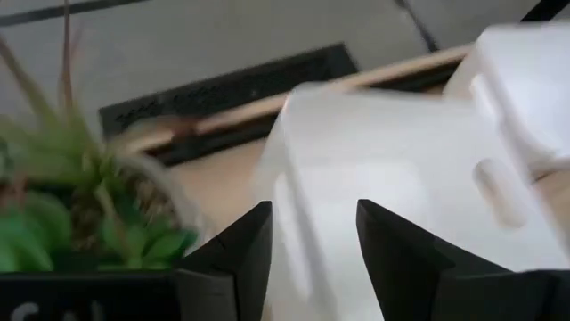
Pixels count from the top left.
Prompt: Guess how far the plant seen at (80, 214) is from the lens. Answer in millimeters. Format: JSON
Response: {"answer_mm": 141}

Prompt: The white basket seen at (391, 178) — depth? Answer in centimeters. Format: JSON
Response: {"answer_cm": 24.3}

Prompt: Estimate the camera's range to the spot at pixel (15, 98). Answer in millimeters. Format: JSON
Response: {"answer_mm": 1186}

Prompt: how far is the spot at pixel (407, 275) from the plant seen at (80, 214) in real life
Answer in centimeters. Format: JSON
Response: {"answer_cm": 14.9}

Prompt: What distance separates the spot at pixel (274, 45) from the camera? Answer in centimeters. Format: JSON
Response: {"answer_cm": 140.8}

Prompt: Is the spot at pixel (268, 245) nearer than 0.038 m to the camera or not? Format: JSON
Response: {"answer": false}

